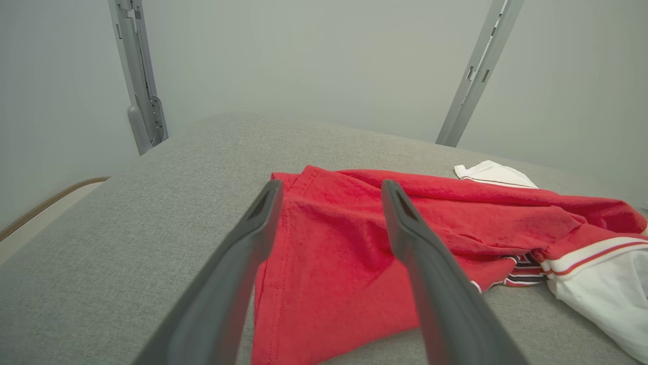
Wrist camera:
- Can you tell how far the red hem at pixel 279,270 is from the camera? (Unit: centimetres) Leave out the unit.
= 21.4
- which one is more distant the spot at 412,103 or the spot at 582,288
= spot at 412,103
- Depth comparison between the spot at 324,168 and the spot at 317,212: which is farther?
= spot at 324,168
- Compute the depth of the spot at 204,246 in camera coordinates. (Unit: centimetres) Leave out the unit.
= 22.7
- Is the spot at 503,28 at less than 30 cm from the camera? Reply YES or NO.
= NO
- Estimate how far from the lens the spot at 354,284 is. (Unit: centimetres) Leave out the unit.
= 21.4
